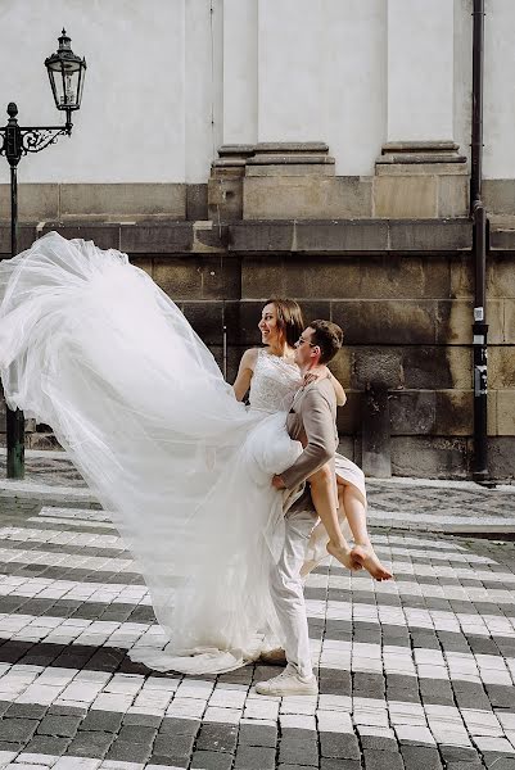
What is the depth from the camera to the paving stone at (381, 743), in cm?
442.6
